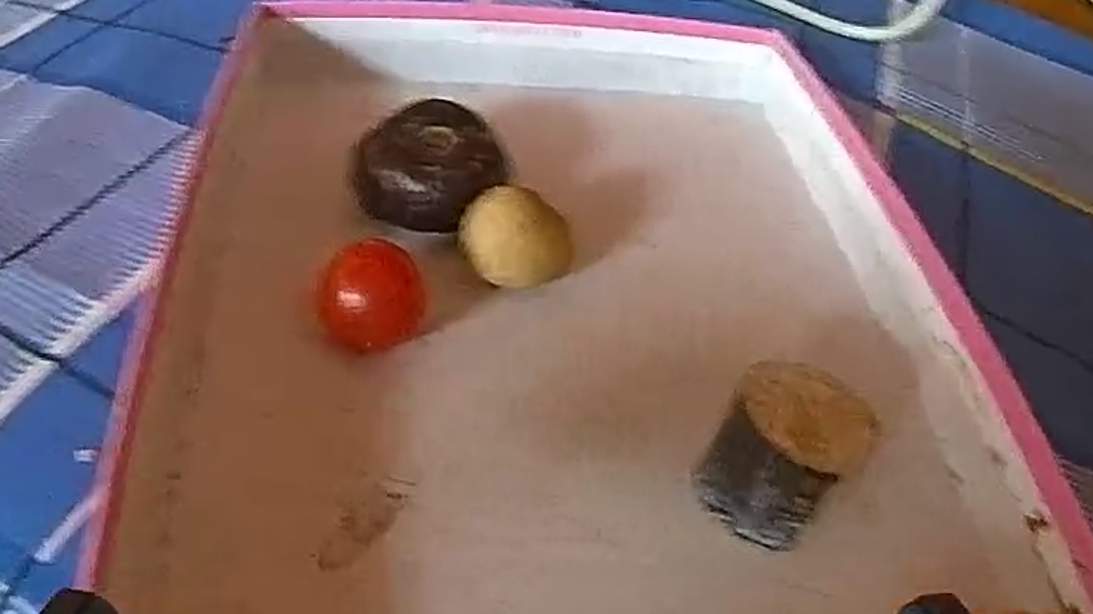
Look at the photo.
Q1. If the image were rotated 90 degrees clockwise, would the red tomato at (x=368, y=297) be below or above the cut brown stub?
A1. Above.

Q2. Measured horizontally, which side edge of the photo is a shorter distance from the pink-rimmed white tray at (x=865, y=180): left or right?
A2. Right.

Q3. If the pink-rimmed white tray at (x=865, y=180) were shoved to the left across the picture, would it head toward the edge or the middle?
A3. The middle.

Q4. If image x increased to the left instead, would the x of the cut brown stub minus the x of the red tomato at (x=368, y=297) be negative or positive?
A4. Negative.

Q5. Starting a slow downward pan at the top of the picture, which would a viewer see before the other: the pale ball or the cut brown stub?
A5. The pale ball.

